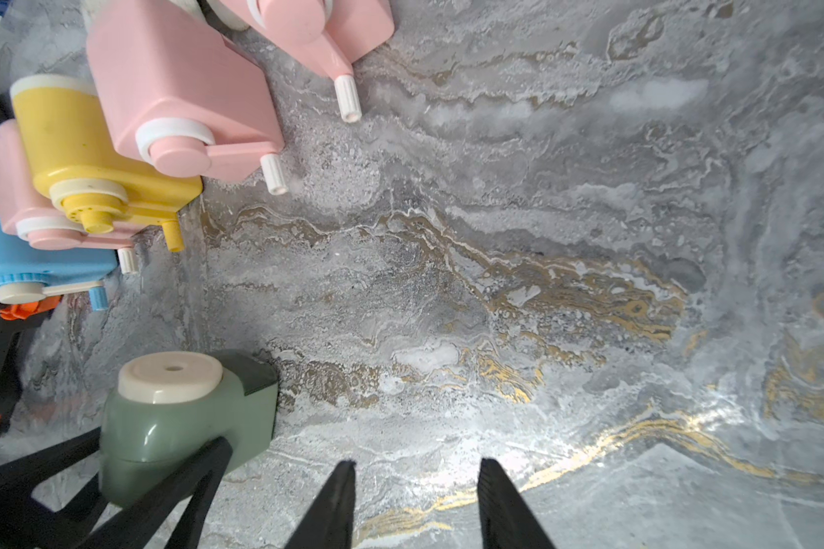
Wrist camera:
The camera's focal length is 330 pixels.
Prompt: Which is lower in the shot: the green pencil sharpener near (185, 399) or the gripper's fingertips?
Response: the gripper's fingertips

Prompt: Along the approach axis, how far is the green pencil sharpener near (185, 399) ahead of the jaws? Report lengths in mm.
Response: about 77 mm

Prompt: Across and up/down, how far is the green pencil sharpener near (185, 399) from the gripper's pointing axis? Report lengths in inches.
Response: left 5.2 in, then down 1.8 in

